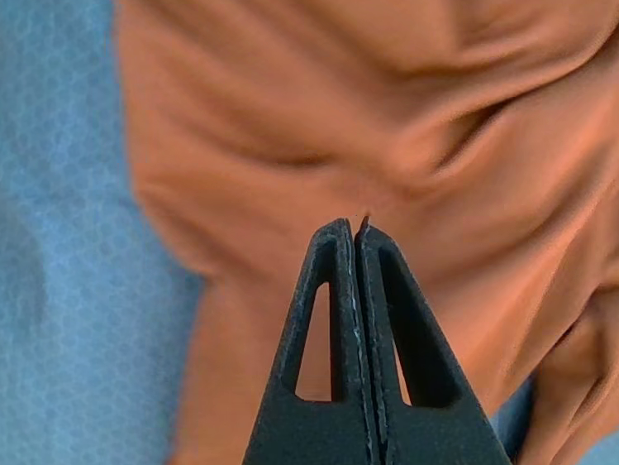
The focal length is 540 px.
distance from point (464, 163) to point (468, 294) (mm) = 57
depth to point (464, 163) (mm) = 236
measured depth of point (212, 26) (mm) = 224
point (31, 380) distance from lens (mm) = 253
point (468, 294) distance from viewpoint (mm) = 237
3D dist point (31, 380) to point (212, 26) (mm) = 182
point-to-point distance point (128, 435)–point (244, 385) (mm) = 68
